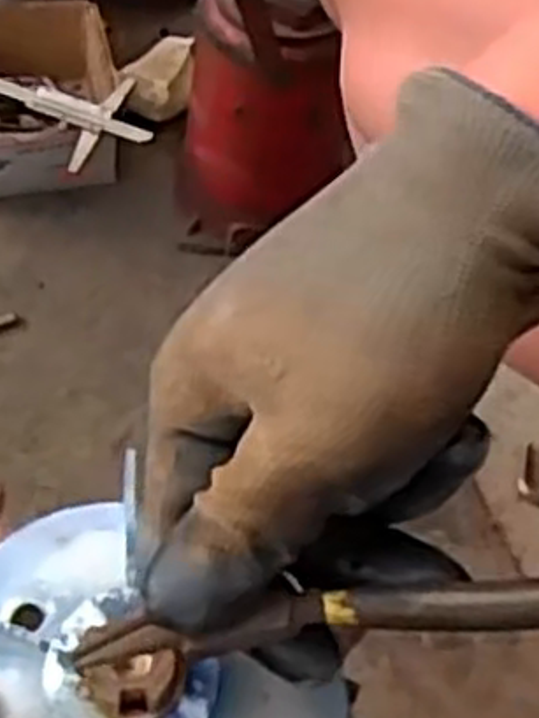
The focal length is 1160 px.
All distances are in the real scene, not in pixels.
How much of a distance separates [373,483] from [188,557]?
0.169 ft

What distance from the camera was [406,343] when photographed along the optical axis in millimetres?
280

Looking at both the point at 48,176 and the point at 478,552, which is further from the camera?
the point at 48,176

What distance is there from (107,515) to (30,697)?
6.8cm

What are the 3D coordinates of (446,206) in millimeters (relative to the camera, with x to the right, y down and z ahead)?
(44, -38, 284)

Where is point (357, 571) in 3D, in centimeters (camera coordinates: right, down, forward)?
(2.4, 5.7, 32.5)

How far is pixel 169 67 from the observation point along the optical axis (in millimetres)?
980

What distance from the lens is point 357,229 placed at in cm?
28.7

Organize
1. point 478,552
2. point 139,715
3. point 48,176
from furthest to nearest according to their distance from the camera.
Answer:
1. point 48,176
2. point 478,552
3. point 139,715

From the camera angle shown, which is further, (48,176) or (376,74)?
(48,176)

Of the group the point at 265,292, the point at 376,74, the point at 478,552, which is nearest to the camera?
the point at 265,292

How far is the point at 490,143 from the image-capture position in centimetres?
27.7

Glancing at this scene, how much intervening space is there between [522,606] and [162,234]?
2.143ft

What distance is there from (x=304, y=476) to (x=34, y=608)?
0.121 m

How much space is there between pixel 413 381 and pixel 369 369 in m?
0.011

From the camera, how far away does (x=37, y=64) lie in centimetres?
97.9

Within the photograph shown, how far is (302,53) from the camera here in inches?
29.13

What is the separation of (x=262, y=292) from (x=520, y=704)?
54.2 cm

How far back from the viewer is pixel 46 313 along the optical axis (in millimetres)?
873

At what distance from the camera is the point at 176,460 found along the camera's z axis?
31.6 centimetres

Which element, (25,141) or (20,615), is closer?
(20,615)

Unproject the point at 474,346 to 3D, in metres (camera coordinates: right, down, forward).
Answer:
(0.050, -0.003, 0.284)

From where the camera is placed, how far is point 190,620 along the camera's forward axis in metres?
0.303
